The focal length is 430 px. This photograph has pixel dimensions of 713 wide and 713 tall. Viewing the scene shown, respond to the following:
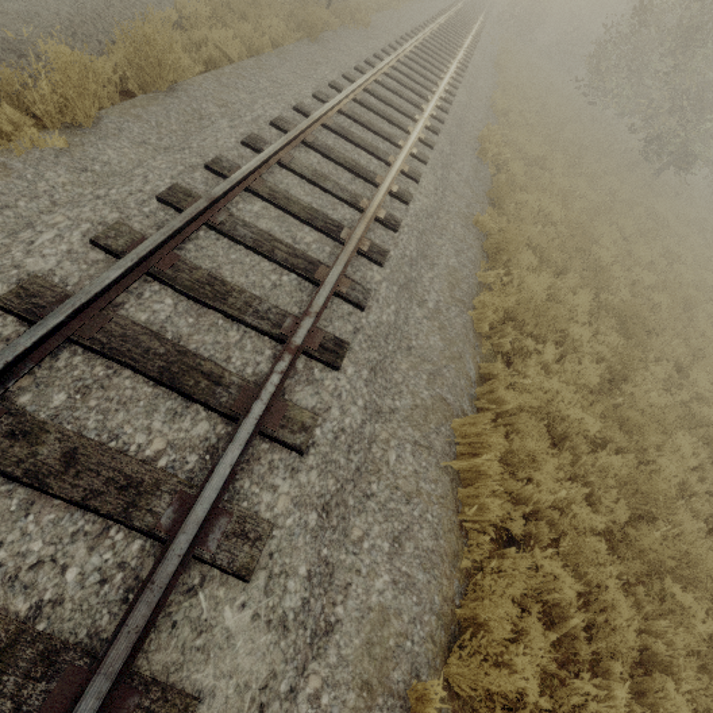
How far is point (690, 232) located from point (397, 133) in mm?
14332

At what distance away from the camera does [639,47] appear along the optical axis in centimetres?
1862

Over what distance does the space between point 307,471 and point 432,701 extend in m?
1.69

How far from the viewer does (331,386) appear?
403cm

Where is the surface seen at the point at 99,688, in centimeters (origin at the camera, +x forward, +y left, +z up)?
(204, 120, -155)

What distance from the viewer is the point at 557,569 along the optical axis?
397 centimetres

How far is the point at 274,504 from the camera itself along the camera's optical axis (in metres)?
3.14

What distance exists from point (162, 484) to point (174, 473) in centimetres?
14

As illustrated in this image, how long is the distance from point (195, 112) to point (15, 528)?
19.5ft

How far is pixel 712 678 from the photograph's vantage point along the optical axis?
14.3 feet

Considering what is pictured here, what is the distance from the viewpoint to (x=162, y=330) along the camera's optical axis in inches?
144

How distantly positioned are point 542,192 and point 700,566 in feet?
32.2

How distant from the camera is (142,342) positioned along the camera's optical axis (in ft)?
11.3

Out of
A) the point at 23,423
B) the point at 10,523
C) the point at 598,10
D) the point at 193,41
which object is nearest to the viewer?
the point at 10,523

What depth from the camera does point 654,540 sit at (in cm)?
469

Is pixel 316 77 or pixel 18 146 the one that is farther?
pixel 316 77

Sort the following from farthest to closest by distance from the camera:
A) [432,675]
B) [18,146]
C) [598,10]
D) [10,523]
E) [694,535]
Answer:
[598,10]
[694,535]
[18,146]
[432,675]
[10,523]

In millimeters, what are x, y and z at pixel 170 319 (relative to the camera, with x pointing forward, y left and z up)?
(3772, 1598, 320)

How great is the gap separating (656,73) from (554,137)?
5480 mm

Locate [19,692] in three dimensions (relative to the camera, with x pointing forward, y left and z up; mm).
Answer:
(2058, 1574, -1570)

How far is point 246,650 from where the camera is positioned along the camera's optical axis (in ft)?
8.34

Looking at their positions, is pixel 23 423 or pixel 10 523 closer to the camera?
pixel 10 523

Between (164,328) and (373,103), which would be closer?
(164,328)
